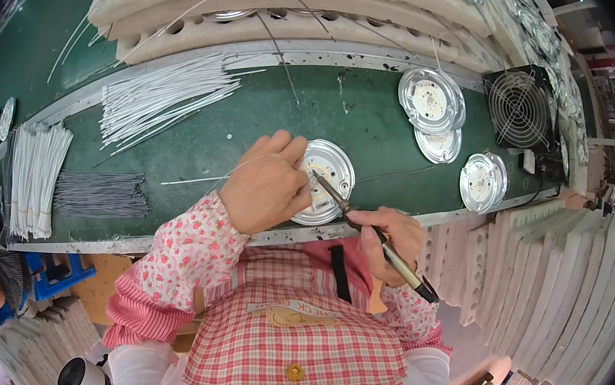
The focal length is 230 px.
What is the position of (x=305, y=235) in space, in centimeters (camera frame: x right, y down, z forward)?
(-0.2, 5.6, 30.0)

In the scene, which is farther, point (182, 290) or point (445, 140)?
point (445, 140)

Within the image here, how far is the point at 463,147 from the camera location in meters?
0.338

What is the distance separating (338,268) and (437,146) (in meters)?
0.281

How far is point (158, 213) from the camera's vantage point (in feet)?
0.864

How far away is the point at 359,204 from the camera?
30.9cm

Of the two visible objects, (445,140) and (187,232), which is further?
(445,140)

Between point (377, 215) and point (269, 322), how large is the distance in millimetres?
162

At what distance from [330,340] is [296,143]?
21.4cm

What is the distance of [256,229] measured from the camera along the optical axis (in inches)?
9.05

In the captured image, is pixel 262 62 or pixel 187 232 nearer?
pixel 187 232

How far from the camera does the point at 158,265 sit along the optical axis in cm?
20.1

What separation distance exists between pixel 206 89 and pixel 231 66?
0.044 metres

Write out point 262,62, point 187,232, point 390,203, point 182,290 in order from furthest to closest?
point 390,203, point 262,62, point 182,290, point 187,232

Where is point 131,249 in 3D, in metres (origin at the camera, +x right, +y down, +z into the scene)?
(-0.252, 0.078, 0.256)

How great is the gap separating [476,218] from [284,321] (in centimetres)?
71.5

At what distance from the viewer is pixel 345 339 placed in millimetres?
207

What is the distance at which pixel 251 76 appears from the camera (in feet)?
0.886

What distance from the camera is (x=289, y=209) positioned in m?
0.251

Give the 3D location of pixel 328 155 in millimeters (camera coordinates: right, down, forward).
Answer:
(27, -47, 294)

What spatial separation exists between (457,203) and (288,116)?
0.315 meters

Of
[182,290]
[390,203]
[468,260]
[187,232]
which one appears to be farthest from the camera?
[468,260]

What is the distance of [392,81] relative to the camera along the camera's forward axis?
0.304 meters
